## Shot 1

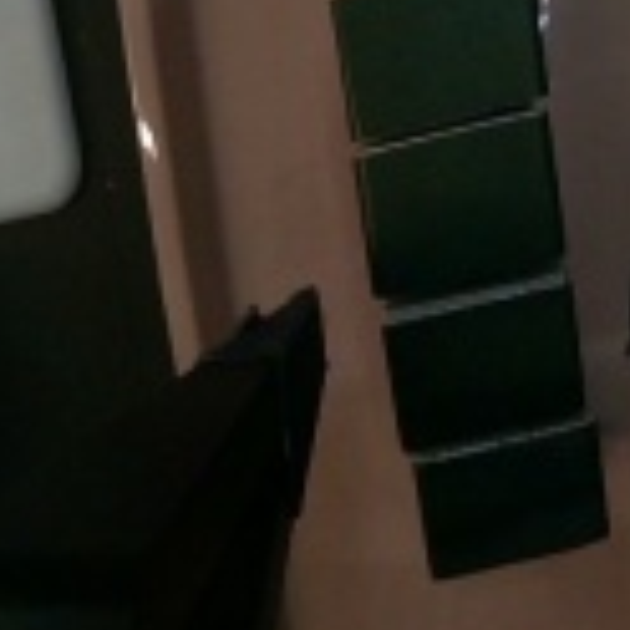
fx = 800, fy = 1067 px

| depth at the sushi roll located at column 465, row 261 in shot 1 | 144 mm |
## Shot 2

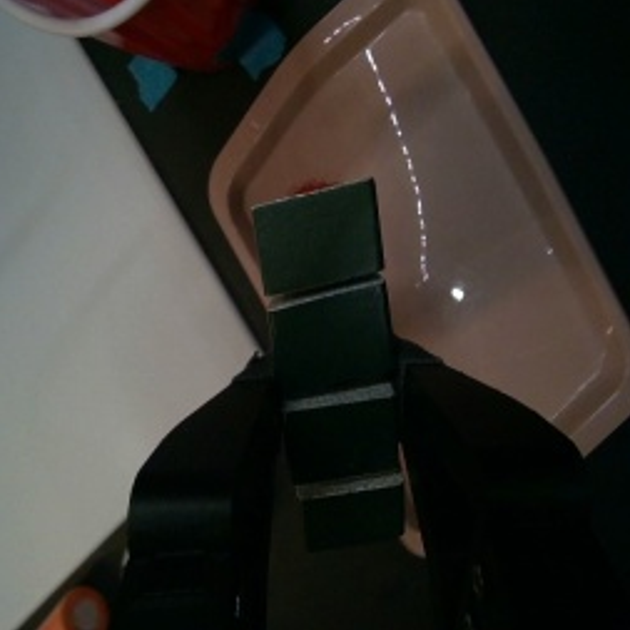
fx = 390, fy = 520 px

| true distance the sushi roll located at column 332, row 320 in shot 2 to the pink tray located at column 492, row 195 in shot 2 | 156 mm |
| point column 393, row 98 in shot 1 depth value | 140 mm |
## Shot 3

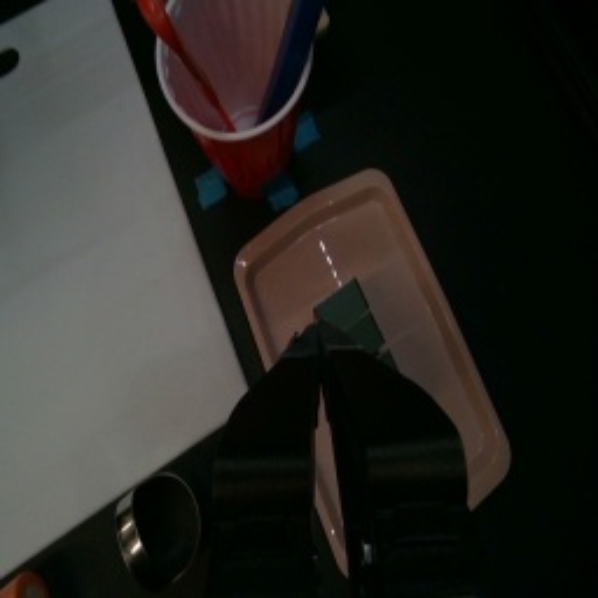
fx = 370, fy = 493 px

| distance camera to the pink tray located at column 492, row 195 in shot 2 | 219 mm |
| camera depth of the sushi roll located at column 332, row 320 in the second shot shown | 107 mm |
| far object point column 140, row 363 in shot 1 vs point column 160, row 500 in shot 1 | Point column 140, row 363 in shot 1 |
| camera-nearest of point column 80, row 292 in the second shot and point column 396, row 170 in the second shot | Point column 396, row 170 in the second shot |
